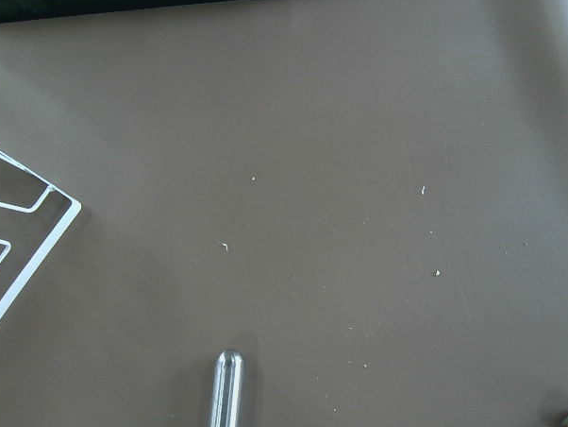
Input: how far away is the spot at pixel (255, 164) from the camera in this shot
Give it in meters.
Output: Roughly 0.384 m
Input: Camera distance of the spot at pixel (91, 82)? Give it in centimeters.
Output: Roughly 40.2 cm
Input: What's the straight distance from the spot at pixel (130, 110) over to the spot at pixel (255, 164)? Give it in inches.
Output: Roughly 4.9 in
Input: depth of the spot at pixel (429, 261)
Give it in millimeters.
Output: Roughly 365 mm
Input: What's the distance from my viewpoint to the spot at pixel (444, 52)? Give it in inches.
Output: Roughly 15.9 in
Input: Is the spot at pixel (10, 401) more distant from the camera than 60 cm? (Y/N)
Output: N
